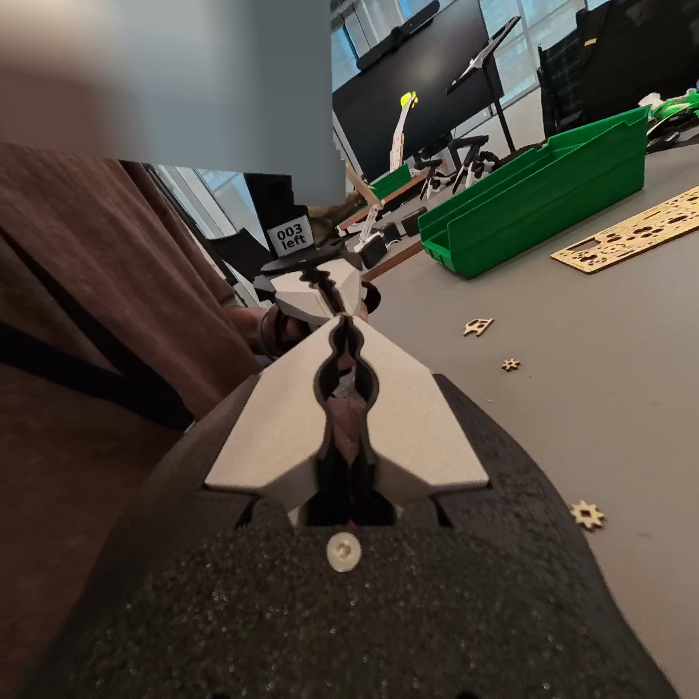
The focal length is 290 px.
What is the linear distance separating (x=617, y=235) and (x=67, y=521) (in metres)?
0.572

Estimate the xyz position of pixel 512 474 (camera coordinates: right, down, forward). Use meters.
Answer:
(0.036, 0.028, 0.066)

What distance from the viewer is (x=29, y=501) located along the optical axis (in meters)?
0.153

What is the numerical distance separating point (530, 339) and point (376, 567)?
31.2cm

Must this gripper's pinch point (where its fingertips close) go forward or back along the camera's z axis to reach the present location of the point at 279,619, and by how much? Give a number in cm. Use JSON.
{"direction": "back", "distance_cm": 11.0}

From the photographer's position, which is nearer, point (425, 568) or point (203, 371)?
point (425, 568)

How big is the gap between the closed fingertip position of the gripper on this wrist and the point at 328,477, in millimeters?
90

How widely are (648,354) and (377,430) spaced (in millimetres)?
258

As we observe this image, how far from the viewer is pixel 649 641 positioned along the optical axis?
0.119m

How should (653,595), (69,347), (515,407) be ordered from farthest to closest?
1. (515,407)
2. (69,347)
3. (653,595)

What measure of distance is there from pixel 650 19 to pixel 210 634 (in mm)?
2401

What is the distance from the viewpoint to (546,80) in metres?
2.281

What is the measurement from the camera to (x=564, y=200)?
1.406 ft

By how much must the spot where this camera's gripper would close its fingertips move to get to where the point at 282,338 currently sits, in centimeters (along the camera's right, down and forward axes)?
(-6.6, 0.4, 13.9)

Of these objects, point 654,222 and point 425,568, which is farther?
point 654,222

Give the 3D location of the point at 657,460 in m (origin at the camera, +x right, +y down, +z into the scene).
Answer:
(0.174, 0.062, 0.165)

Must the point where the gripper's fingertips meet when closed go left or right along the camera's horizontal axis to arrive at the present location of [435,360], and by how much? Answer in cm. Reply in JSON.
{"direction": "right", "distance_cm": 10.6}

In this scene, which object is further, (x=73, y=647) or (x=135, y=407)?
(x=135, y=407)

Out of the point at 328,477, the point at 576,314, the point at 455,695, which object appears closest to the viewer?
the point at 455,695

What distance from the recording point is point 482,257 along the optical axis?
1.528 ft

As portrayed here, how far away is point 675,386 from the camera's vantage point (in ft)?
0.626

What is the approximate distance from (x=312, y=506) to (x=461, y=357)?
22.0 centimetres

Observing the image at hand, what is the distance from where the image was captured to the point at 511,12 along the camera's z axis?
4040 millimetres

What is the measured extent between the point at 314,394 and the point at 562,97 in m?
3.354

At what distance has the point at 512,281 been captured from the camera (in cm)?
41.1

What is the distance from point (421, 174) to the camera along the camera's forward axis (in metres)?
1.838

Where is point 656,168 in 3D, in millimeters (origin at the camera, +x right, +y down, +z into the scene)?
(476, -280, 454)
